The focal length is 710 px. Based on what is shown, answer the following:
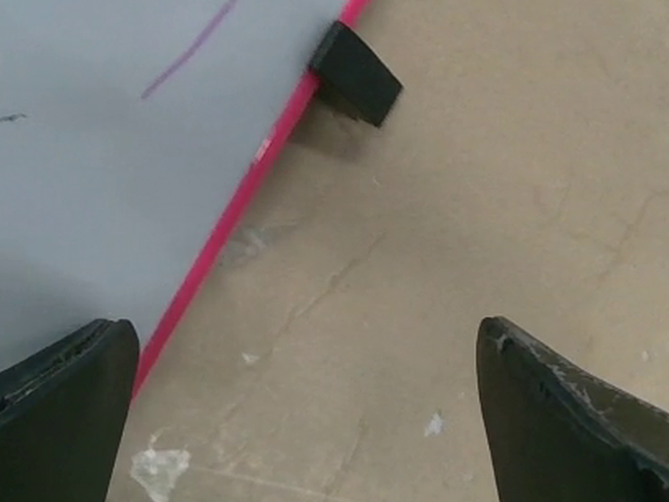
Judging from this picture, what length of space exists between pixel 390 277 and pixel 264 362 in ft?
0.148

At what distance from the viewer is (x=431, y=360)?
0.727ft

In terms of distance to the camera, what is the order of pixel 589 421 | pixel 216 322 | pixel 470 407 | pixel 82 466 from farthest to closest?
1. pixel 470 407
2. pixel 216 322
3. pixel 82 466
4. pixel 589 421

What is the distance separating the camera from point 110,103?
0.171 metres

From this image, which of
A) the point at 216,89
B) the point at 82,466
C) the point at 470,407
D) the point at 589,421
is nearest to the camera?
the point at 589,421

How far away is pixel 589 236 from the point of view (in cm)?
22.8

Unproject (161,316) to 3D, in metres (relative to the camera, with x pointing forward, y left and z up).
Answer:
(0.193, 0.047, -0.018)

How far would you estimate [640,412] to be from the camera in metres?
0.094

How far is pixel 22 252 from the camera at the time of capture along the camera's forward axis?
0.563 feet

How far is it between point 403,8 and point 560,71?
0.054 metres

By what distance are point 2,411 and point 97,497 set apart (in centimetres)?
4.2

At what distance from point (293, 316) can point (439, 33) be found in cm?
9.4

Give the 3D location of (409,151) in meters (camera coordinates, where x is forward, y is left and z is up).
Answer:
(0.209, -0.022, 0.030)

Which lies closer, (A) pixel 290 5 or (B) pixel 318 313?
(A) pixel 290 5

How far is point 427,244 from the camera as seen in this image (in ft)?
0.705

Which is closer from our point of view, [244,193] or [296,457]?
[244,193]

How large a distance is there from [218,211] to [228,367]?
0.153 ft

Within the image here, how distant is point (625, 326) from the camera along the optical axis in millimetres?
237

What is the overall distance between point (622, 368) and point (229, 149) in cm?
15.1

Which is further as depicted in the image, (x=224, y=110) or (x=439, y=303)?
(x=439, y=303)

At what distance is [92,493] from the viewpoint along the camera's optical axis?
12.4cm

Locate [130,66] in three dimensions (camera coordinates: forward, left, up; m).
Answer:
(0.171, 0.050, 0.045)

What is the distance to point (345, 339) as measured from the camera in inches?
8.42
